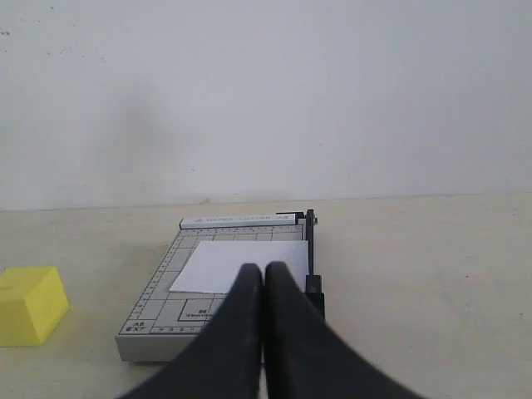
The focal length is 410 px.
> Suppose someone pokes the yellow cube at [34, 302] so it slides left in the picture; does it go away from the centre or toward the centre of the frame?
Away from the centre.
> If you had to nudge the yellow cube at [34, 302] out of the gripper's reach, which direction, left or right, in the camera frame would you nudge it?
Left.
